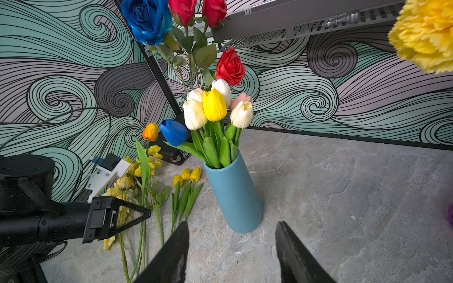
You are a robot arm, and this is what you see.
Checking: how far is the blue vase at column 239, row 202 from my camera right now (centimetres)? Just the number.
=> 32.8
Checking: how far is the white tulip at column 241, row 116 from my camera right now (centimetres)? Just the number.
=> 22.7
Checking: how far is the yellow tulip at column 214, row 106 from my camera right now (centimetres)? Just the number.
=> 22.8
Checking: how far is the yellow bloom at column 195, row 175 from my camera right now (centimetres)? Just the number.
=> 56.5
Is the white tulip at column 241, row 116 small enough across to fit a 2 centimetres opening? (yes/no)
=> no
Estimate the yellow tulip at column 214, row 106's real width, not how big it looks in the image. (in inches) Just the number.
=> 1.3
